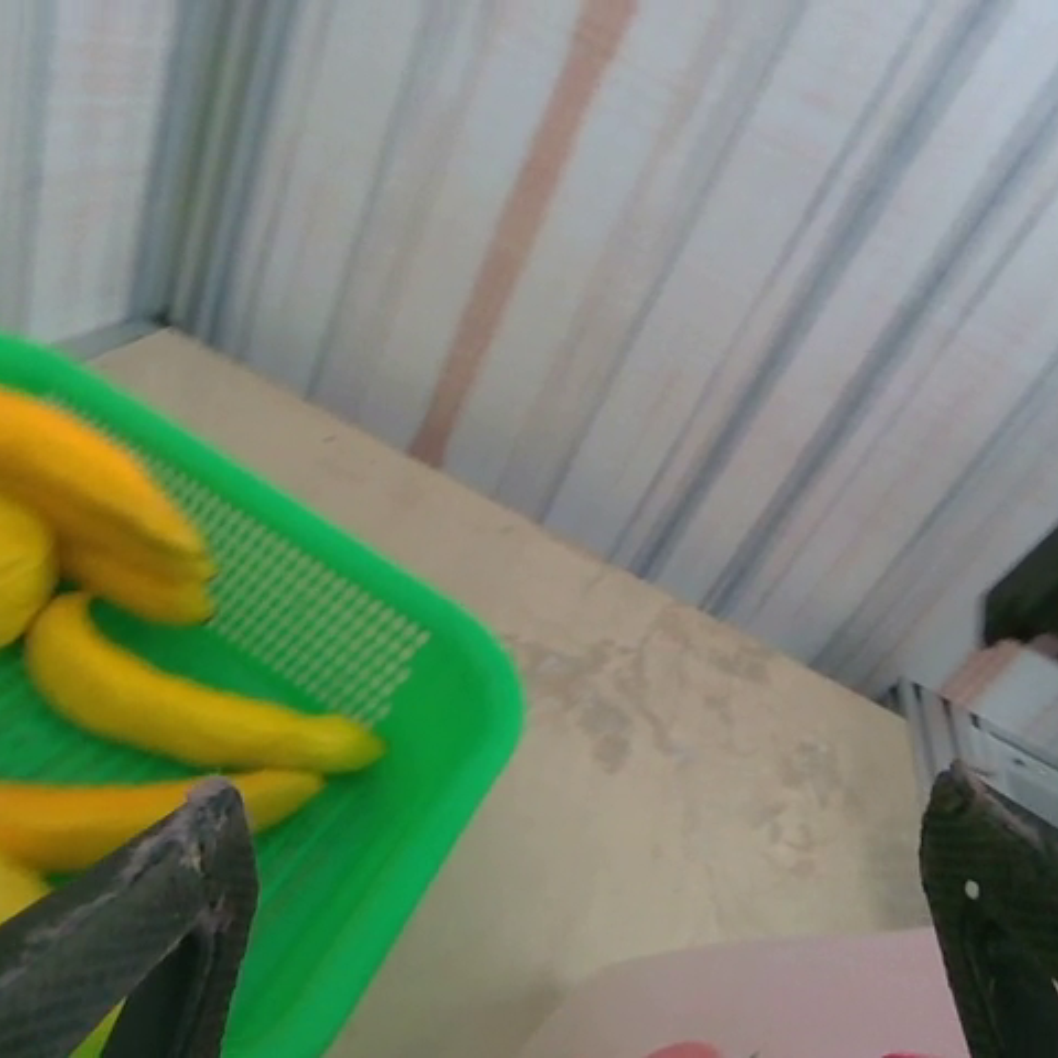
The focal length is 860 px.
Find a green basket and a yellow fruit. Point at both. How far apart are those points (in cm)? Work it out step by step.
Green basket: pixel (322, 627), depth: about 44.6 cm
Yellow fruit: pixel (91, 682), depth: about 38.6 cm
Gap in the image plane: about 9.0 cm
Depth gap = 44.6 - 38.6 = 6.0 cm
Total distance = sqrt(gap in the image plane^2 + depth gap^2) = sqrt(9.0^2 + 6.0^2) = 10.8 cm
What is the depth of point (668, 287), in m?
0.671
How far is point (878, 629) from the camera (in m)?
0.761
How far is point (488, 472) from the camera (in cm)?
77.6
